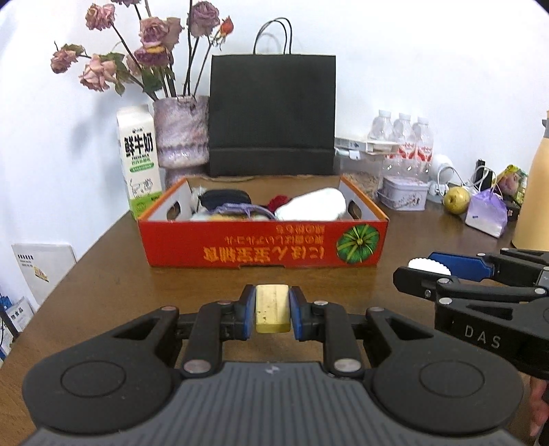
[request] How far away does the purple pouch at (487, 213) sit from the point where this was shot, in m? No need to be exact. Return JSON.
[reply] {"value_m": 0.42}
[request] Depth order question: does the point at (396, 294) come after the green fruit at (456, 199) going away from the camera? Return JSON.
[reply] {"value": false}
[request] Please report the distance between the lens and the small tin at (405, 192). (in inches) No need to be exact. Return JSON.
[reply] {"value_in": 21}
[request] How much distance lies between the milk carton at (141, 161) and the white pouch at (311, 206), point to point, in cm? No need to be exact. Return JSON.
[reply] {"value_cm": 34}
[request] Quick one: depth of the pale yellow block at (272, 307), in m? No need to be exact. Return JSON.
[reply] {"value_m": 0.13}
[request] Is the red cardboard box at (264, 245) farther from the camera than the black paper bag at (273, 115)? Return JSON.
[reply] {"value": false}
